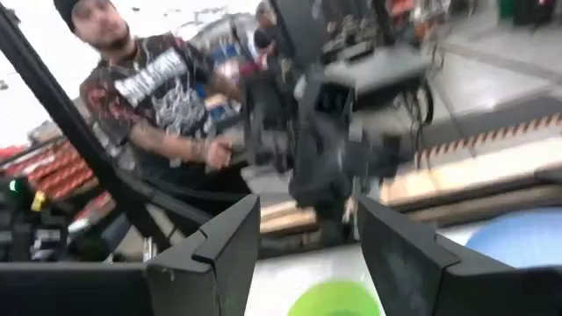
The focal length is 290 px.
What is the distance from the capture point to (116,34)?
759mm

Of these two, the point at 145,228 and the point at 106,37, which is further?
the point at 106,37

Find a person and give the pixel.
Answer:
(150, 97)

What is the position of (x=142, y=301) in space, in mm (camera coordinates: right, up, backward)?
(-17, -17, -34)

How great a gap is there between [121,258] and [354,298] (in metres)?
0.563

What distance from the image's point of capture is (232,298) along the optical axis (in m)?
0.071

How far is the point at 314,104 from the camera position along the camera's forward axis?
32.1 centimetres

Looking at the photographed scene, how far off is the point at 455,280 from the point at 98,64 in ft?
3.154

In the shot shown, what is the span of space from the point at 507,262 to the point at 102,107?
94.0 cm

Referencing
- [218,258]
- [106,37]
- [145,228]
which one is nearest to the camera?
[218,258]

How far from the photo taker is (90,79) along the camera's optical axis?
0.775 metres

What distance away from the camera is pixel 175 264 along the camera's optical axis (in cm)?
5.7

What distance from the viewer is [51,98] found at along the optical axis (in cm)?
41.4

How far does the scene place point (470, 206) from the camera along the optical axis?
0.445m

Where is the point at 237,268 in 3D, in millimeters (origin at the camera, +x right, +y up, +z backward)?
(-12, -29, -74)

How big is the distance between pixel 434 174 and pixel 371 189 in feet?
0.929

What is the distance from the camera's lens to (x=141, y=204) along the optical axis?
19.83 inches

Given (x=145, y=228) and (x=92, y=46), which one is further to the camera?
(x=92, y=46)
